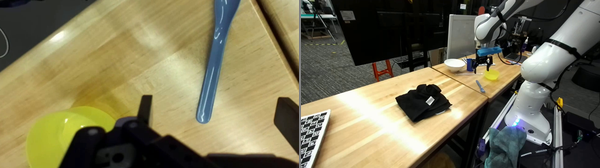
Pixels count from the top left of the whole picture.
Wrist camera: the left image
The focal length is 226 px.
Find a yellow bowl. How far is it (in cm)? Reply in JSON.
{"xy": [47, 146], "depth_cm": 29.3}
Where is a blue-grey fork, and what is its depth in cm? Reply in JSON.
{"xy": [218, 51], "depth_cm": 24.3}
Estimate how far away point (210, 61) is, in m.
0.247
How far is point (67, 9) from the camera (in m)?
1.283
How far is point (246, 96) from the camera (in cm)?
25.7
